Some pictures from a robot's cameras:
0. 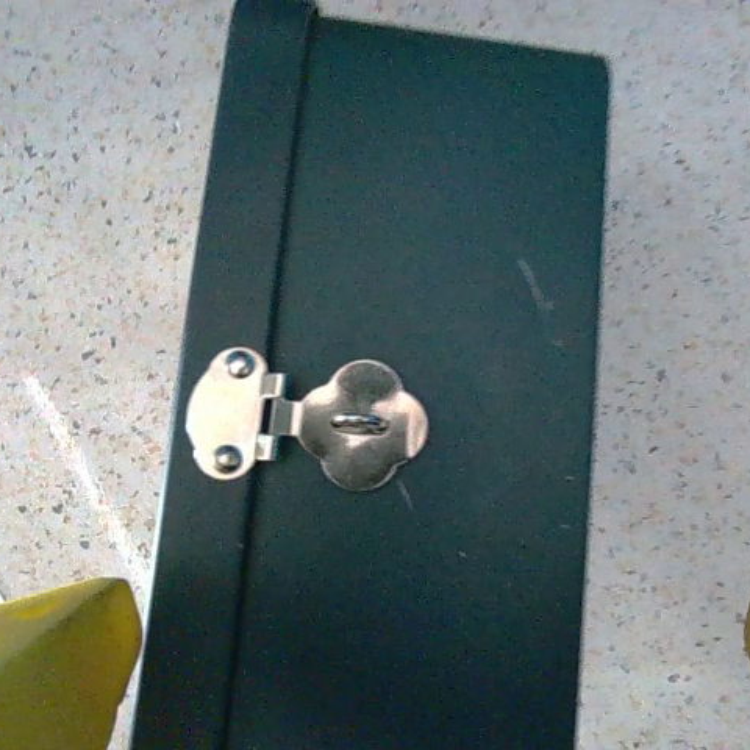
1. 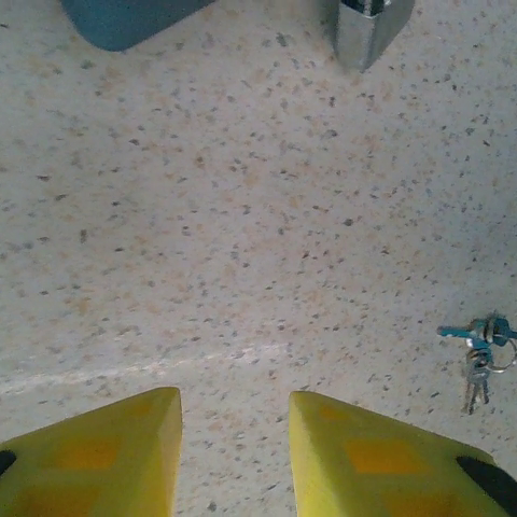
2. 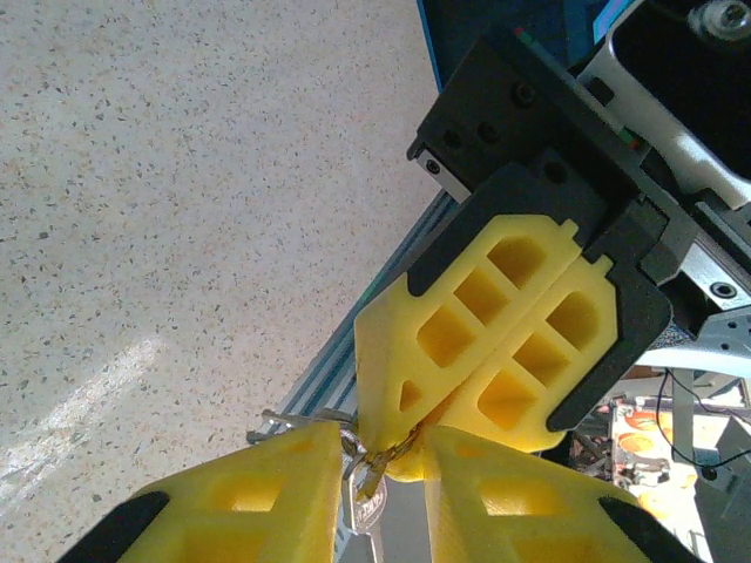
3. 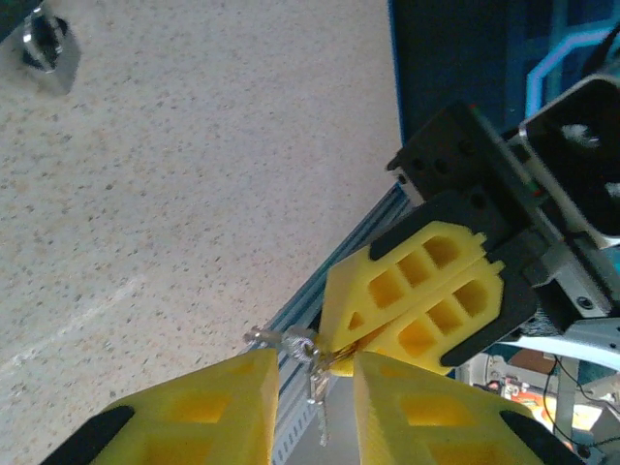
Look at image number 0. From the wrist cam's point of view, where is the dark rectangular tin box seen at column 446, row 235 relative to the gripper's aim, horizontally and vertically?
Right: 0.0 in, up: 1.8 in
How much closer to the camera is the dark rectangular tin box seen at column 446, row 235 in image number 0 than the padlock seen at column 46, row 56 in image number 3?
2.5 in
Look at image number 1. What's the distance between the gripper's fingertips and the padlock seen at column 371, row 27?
About 4.8 in
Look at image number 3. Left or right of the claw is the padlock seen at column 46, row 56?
Left
